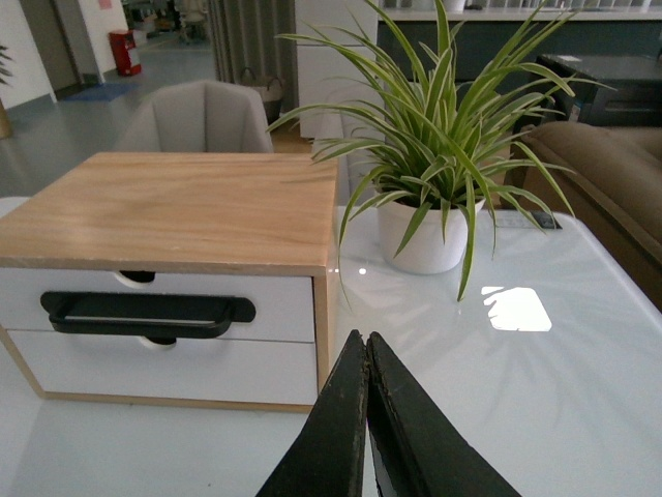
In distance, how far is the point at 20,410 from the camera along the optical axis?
0.48 metres

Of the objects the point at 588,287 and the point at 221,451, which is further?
the point at 588,287

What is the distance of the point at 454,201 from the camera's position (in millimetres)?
629

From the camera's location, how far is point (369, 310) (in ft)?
2.07

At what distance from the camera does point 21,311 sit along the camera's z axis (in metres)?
0.41

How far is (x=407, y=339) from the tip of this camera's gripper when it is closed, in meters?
0.50

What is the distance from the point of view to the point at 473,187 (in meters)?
0.63

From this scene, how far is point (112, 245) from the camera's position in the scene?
1.251 ft

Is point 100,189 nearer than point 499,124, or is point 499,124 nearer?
point 100,189

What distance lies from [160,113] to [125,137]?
0.14 meters

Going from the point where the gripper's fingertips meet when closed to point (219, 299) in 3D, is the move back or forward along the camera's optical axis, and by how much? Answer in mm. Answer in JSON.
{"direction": "forward", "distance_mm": 277}

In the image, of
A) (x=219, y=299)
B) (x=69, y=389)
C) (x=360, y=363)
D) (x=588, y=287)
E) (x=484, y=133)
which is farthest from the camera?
(x=588, y=287)

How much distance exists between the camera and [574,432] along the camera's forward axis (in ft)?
1.50

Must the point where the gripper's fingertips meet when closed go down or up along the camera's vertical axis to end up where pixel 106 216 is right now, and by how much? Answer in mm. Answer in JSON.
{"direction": "up", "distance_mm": 61}

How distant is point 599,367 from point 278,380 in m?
0.42

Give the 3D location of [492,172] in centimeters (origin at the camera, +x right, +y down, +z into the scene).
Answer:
(24.5, -12.3, 62.4)

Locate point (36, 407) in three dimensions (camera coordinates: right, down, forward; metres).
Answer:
(-0.348, 0.182, 0.481)

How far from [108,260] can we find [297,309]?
174 millimetres

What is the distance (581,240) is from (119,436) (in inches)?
33.04

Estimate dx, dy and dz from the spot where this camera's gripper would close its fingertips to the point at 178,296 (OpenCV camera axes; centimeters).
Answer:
(-14.9, 1.7, 28.0)

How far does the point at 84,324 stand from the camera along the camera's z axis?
37.2 cm

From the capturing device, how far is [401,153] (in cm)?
60.7

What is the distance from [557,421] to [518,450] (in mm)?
67

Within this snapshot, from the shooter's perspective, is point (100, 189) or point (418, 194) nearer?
point (100, 189)

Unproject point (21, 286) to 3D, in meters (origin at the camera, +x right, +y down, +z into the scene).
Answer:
(-0.294, 0.031, 0.386)

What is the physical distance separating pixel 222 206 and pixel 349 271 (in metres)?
0.32

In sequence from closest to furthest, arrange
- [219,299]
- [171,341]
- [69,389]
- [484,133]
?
[219,299], [171,341], [69,389], [484,133]
